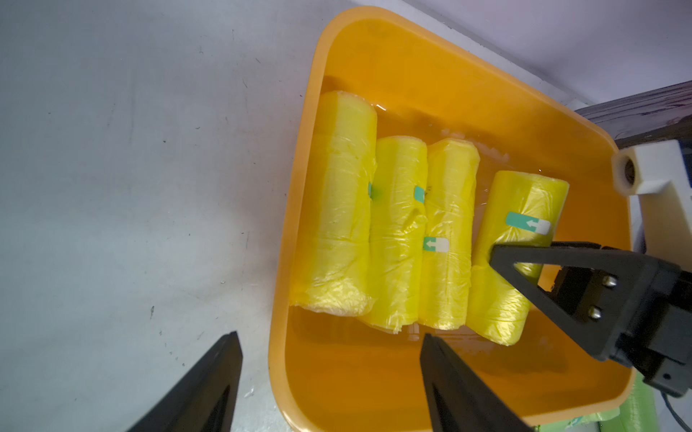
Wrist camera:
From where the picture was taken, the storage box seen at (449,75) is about 19.6 centimetres away.
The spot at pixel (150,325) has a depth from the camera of 15.5 centimetres.
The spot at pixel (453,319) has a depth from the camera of 18.0 centimetres.
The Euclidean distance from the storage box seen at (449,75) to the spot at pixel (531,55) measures 26.8 centimetres.
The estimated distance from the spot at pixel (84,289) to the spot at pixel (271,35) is 21.4 centimetres.
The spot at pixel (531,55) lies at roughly 35.1 centimetres from the camera.
